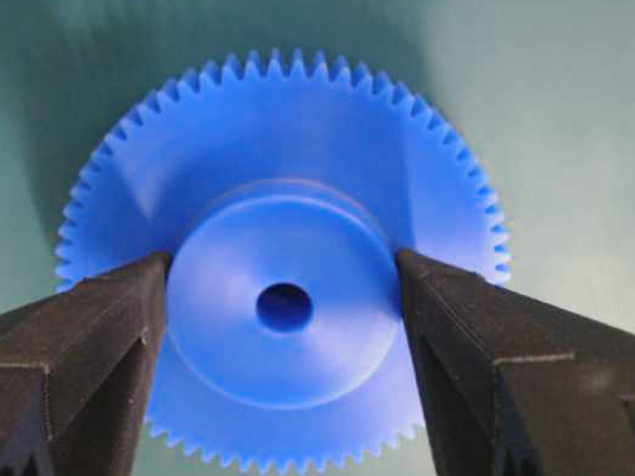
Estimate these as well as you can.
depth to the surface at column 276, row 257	16cm
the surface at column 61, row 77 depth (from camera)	18cm
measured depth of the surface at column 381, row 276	16cm
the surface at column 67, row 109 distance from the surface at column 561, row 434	14cm
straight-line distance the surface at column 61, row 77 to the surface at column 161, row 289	6cm
